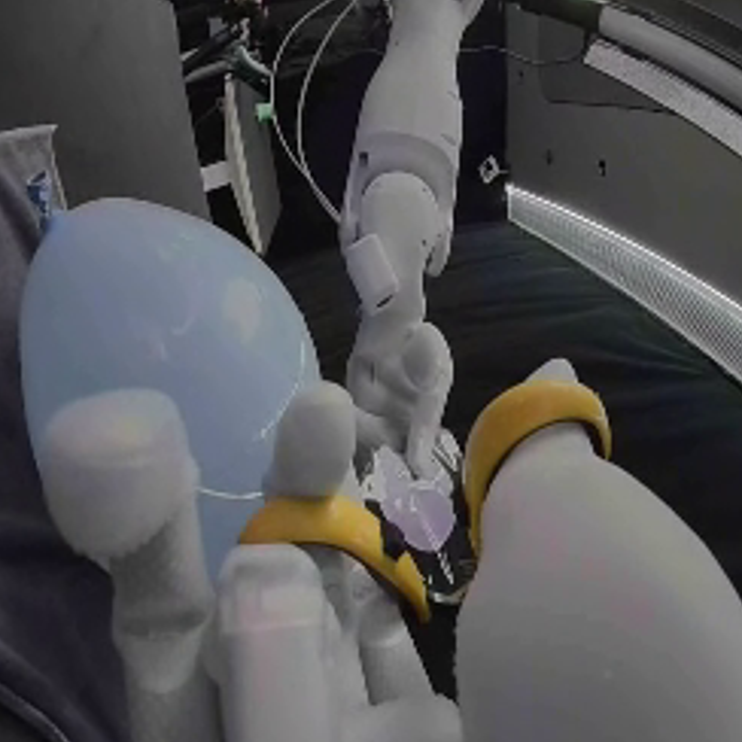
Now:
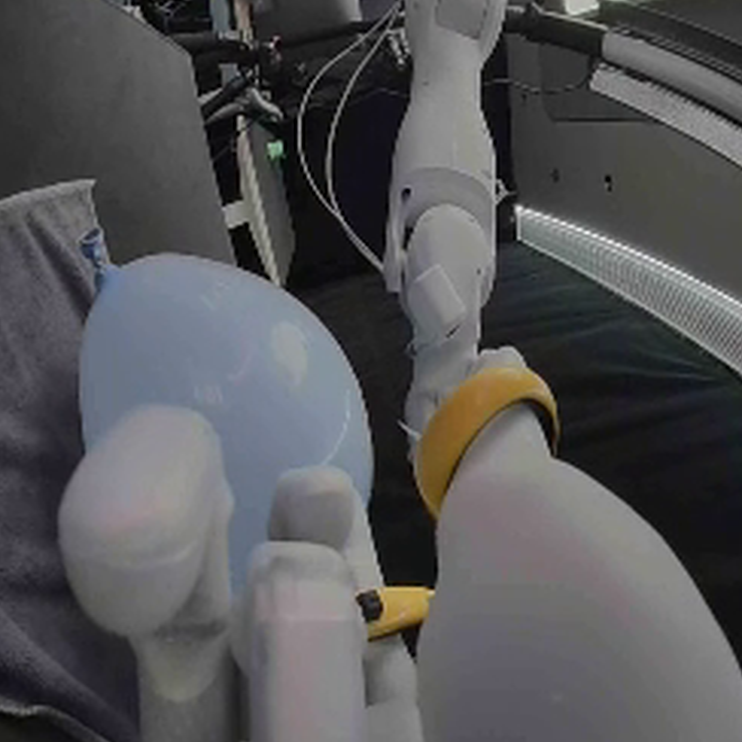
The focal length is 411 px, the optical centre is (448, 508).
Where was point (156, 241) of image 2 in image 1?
[113, 189]
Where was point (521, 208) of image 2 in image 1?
[511, 187]
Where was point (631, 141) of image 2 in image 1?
[626, 127]
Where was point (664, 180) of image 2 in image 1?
[658, 169]
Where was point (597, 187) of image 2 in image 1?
[591, 171]
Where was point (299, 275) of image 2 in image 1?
[280, 242]
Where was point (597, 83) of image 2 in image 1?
[592, 58]
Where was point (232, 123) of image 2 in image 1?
[219, 81]
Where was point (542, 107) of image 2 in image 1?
[538, 87]
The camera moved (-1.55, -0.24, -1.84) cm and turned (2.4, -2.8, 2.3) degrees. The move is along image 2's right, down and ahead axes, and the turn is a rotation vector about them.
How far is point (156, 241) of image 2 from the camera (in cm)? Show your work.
Same point in image 1: (113, 189)
Lens distortion: too large to triangulate
Depth ≈ 34.7 cm
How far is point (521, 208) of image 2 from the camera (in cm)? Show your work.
Same point in image 1: (511, 187)
Lens distortion: too large to triangulate
Depth ≈ 245.4 cm
